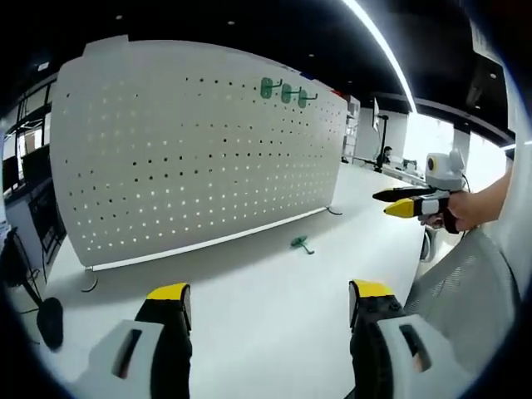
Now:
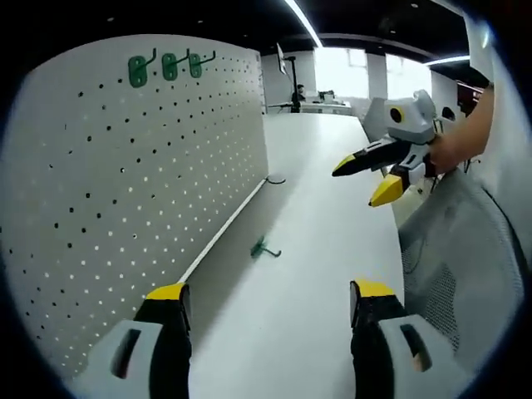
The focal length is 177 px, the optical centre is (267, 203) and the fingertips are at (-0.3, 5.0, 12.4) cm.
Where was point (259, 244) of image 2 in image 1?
[301, 240]
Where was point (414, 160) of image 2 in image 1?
[431, 196]
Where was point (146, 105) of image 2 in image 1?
[266, 111]
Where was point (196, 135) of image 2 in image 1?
[289, 147]
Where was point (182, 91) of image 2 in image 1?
[290, 112]
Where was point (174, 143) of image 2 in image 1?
[272, 146]
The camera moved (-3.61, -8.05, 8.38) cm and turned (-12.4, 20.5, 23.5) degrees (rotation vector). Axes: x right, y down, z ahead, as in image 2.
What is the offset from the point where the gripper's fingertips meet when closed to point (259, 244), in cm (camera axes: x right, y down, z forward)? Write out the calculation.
Same point in image 1: (301, 240)
Lens distortion: small
Without the rotation = (301, 240) rotated by (12.4, -20.5, -23.5) degrees = (242, 198)
Shift in y = 198 − 244 = -46 px
Pixels from centre = 198 − 203 = -5 px
Depth = (focal length × move down − pixels from centre × move ahead) / shift = (177 × (-8.05) − (-5) × 8.38) / (-46) = (-1424.85 − (-41.9)) / (-46) = -1382.95 / (-46) = 30.1 cm
Right of the camera ≈ -1.4 cm
Down from the camera ≈ 7.2 cm
Offset = (right, down, depth) − fingertips = (-1.4, 7.2, 30.1) − (-0.3, 5.0, 12.4) = (-1.1, 2.2, 17.7) cm
Between the fingers? no
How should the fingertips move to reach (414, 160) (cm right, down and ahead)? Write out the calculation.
Same point in image 1: (431, 196)
Lens distortion: too large to triangulate
Depth by eye ≈ 16.0 cm
Right of the camera ≈ 18.5 cm
Down from the camera ≈ -5.3 cm
Offset = (right, down, depth) − fingertips = (18.5, -5.3, 16.0) − (-0.3, 5.0, 12.4) = (18.8, -10.3, 3.6) cm
Between the fingers? no
